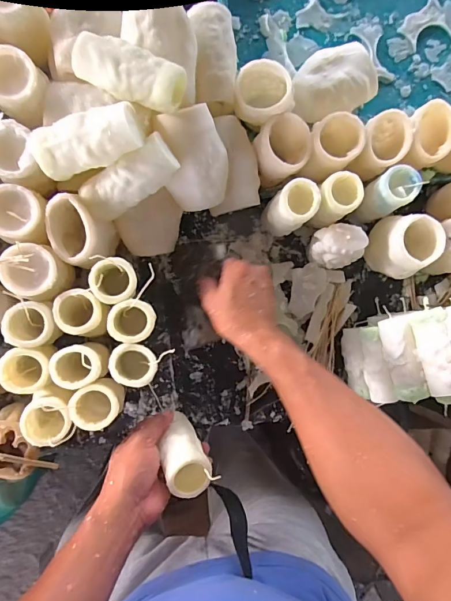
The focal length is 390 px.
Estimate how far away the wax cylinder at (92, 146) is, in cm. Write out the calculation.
Edges: (34, 160), (139, 122)
True size: about 12.0 cm
Apparent size = sqrt((139 - 34)^2 + (160 - 122)^2) = 112 px
Depth = focal length * true size / apparent size = 390 * 12.0 / 112 = 41.8 cm
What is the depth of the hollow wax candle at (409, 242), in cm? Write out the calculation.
Edges: (365, 250), (444, 250)
True size: about 10.9 cm
Apparent size = 444 - 365 = 79 px
Depth = focal length * true size / apparent size = 390 * 10.9 / 79 = 53.8 cm
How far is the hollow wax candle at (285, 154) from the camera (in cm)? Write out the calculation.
Edges: (282, 113), (282, 182)
True size: about 9.1 cm
Apparent size = 182 - 113 = 69 px
Depth = focal length * true size / apparent size = 390 * 9.1 / 69 = 51.4 cm
